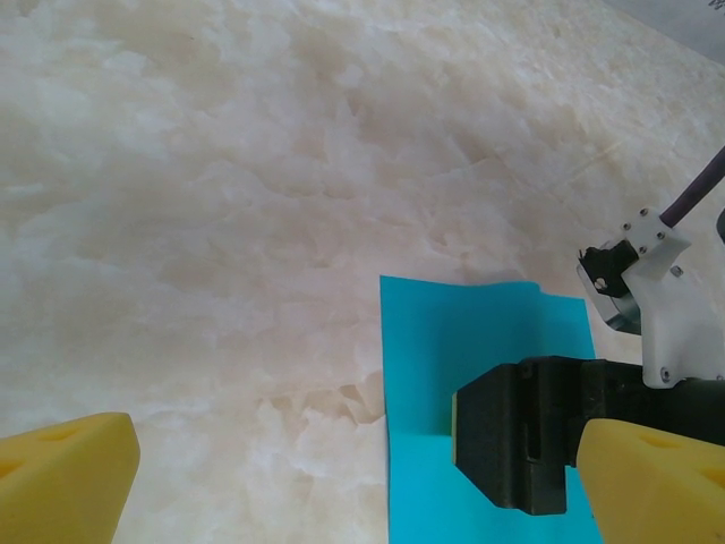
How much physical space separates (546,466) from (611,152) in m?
0.343

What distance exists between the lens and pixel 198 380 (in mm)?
202

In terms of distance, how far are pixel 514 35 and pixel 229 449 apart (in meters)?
0.406

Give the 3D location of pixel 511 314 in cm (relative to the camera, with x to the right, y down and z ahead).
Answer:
(10.5, 2.6, 29.7)

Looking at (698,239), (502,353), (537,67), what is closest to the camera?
(502,353)

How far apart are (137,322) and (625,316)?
222 millimetres

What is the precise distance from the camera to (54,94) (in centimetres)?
21.0

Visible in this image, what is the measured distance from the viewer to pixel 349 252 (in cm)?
25.6

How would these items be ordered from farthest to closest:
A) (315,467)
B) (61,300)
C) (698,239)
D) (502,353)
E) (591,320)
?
1. (698,239)
2. (591,320)
3. (502,353)
4. (315,467)
5. (61,300)

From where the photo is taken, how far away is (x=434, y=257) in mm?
282

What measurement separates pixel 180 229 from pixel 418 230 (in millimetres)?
142

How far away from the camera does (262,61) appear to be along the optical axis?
26.8 cm

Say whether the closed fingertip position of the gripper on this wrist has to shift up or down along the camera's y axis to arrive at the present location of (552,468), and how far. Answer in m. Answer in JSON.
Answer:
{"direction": "down", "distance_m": 0.043}

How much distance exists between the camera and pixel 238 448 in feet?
0.658

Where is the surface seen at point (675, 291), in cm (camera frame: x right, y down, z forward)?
(14.3, 0.7, 19.6)

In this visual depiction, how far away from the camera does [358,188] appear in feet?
0.892

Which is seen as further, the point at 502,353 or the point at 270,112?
the point at 502,353

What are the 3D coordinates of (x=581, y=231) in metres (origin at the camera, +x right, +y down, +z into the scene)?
(0.183, -0.036, 0.357)

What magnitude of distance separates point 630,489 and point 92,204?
0.222 meters

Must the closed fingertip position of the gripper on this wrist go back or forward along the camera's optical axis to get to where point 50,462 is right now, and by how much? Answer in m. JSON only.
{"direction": "back", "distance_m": 0.024}

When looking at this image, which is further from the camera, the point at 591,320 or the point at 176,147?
the point at 591,320

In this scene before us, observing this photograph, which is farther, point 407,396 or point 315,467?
point 407,396

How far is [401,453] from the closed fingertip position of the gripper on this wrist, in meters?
0.154

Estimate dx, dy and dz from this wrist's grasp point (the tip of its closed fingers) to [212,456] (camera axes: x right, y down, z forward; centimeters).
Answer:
(-6.4, 4.5, 10.1)

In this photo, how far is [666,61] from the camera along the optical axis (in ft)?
1.731

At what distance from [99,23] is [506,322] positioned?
0.956 ft

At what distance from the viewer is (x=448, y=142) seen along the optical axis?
1.044 ft
